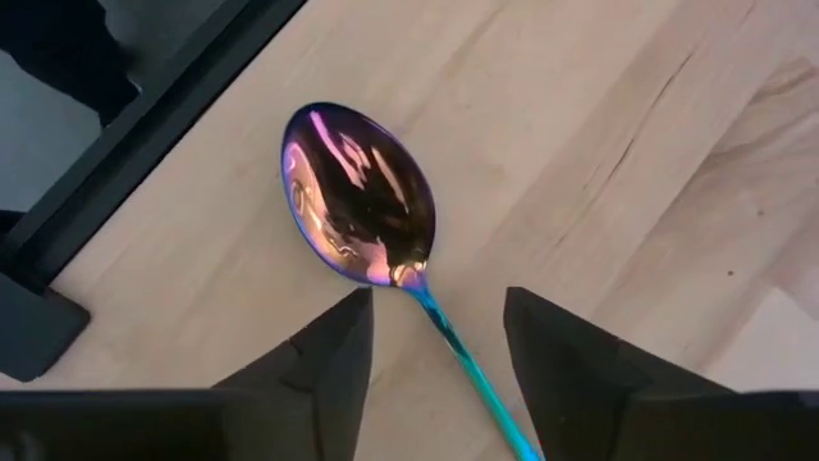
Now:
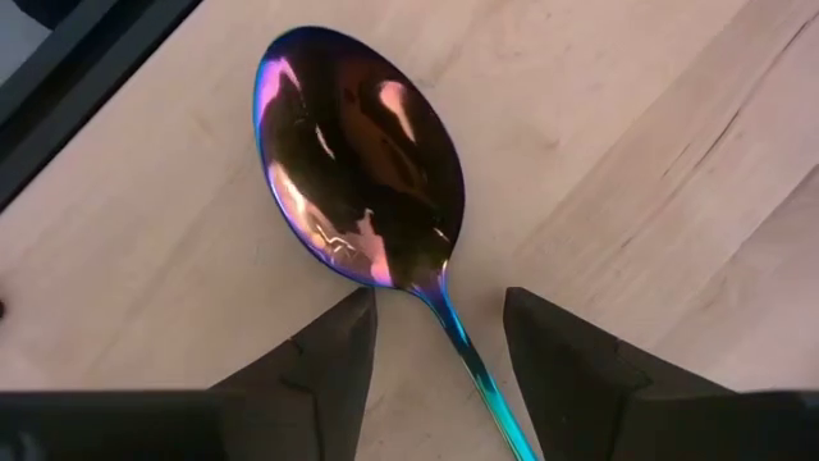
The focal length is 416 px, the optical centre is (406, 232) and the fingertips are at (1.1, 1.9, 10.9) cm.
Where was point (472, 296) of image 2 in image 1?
[448, 287]
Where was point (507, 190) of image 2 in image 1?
[468, 205]
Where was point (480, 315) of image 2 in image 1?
[455, 302]
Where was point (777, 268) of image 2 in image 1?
[672, 253]
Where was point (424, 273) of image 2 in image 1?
[410, 272]
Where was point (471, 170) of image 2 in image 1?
[441, 193]
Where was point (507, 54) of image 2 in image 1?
[460, 107]
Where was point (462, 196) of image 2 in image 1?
[435, 212]
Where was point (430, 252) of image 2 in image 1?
[413, 257]
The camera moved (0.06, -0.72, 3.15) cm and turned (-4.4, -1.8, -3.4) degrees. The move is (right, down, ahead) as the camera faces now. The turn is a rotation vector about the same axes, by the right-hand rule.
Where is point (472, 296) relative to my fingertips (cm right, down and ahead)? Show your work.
In image 1: (448, 287)
Lens distortion: small
Without the rotation = (448, 287) rotated by (4.4, 1.8, 3.4) degrees = (459, 258)
Disparity in y = 258 - 296 = -38 px
Pixels from centre = 258 - 232 = 26 px
Depth = (focal length * move down - pixels from centre * move ahead) / disparity = (416 * (-0.72) - 26 * 3.15) / (-38) = (-299.52 - 81.9) / (-38) = -381.42 / (-38) = 10.0 cm
Right of the camera = (x - centre x) * depth / focal length = (472 - 406) * 10.0 / 416 = 1.6 cm
Down from the camera = (y - centre y) * depth / focal length = (296 - 232) * 10.0 / 416 = 1.5 cm
Offset = (right, down, depth) - fingertips = (1.6, 1.5, 10.0) - (1.1, 1.9, 10.9) = (0.5, -0.4, -0.9) cm
Between the fingers? yes
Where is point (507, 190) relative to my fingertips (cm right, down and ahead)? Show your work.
In image 1: (468, 205)
Lens distortion: small
Without the rotation = (468, 205) rotated by (4.4, 1.8, 3.4) degrees = (484, 177)
Disparity in x = 484 - 507 = -23 px
Pixels from centre = 484 - 406 = 78 px
Depth = (focal length * move right - pixels from centre * move ahead) / disparity = (416 * 0.06 - 78 * 3.15) / (-23) = (24.96 - 245.7) / (-23) = -220.74 / (-23) = 9.6 cm
Right of the camera = (x - centre x) * depth / focal length = (507 - 406) * 9.6 / 416 = 2.3 cm
Down from the camera = (y - centre y) * depth / focal length = (190 - 232) * 9.6 / 416 = -1.0 cm
Offset = (right, down, depth) - fingertips = (2.3, -1.0, 9.6) - (1.1, 1.9, 10.9) = (1.2, -2.9, -1.3) cm
Between the fingers? no
